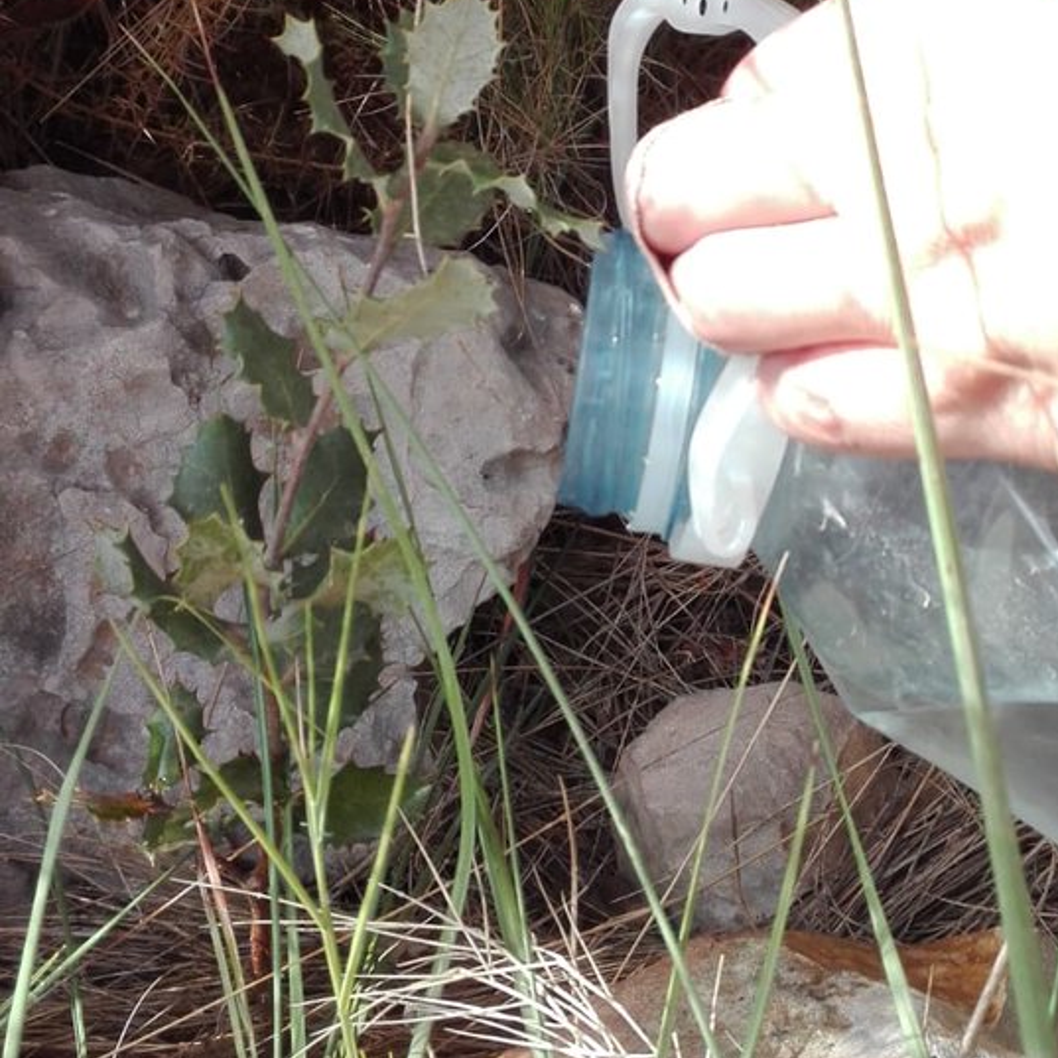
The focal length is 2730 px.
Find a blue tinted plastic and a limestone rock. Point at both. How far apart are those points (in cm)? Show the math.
Blue tinted plastic: pixel (613, 381), depth ≈ 50.6 cm
Limestone rock: pixel (745, 794), depth ≈ 52.9 cm
Difference across the image ≈ 8.4 cm
Depth difference = 52.9 - 50.6 = 2.3 cm
Distance = √(difference across the image² + depth difference²) = √(8.4² + 2.3²) = 8.7 cm
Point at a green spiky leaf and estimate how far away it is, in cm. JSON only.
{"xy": [475, 194], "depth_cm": 39.6}
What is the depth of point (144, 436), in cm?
51.3
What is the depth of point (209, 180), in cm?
58.2
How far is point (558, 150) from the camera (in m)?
0.56
